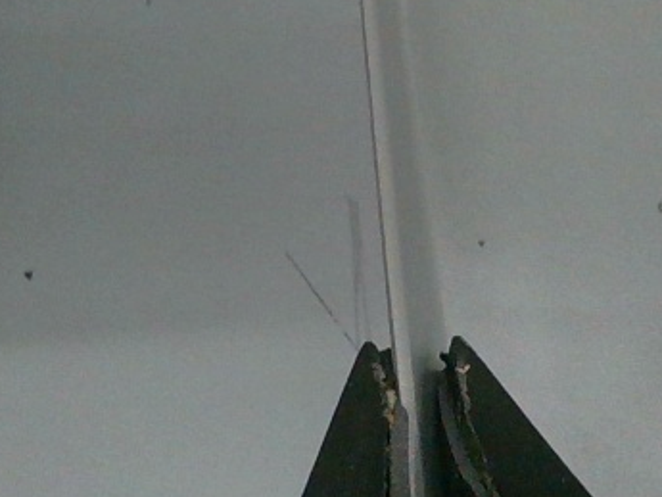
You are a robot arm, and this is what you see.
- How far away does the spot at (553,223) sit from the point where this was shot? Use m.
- 0.120 m
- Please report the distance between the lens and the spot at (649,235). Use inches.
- 4.7 in
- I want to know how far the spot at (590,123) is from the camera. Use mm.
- 130 mm
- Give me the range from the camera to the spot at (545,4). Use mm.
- 142 mm
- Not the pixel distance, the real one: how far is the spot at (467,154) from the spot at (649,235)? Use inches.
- 1.2 in
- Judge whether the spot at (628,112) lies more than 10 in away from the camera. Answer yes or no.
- no
